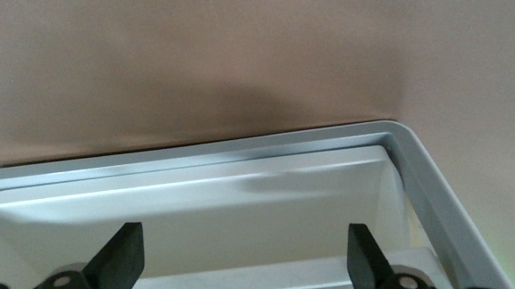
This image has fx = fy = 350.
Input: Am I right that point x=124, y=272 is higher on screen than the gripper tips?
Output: no
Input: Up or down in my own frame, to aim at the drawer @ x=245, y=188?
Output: up
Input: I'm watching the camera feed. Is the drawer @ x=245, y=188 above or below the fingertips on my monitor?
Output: above
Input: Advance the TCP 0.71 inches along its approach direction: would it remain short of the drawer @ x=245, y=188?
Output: yes
